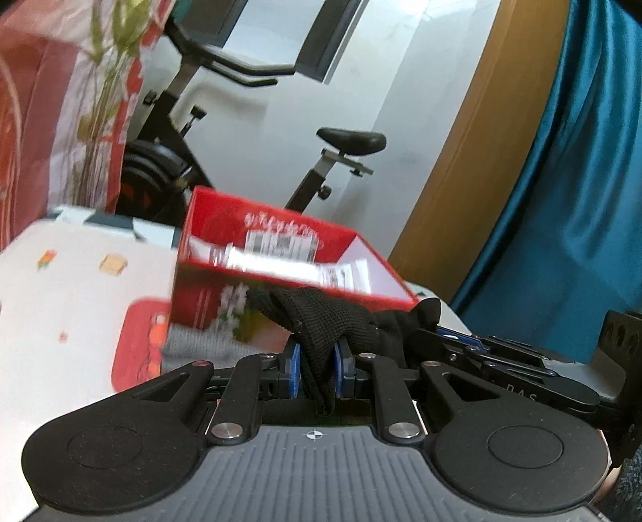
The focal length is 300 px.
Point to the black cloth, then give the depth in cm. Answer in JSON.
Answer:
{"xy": [321, 317], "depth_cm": 14.1}

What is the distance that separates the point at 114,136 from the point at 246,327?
2.214ft

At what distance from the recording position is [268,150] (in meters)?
1.199

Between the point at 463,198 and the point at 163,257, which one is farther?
the point at 463,198

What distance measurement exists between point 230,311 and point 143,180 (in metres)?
0.809

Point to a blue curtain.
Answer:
(582, 180)

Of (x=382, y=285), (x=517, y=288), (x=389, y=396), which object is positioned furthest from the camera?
(x=517, y=288)

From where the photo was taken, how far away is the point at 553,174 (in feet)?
1.823

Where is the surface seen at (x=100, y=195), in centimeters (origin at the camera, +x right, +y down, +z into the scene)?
(-57.1, -20.0, 62.5)

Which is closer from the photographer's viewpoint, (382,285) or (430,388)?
(430,388)

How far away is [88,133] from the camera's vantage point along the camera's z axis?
456mm

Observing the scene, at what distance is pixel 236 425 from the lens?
0.061m

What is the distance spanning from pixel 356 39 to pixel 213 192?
1.107m

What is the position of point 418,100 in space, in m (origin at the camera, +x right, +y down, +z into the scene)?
(0.394, -0.651, 0.961)

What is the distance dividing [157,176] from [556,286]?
3.794 ft

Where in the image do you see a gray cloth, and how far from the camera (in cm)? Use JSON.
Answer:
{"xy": [200, 345], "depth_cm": 27.7}

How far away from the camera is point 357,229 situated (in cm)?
120.8

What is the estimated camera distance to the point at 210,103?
40.73 inches

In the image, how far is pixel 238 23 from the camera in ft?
3.190

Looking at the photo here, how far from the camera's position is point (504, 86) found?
65.0 centimetres
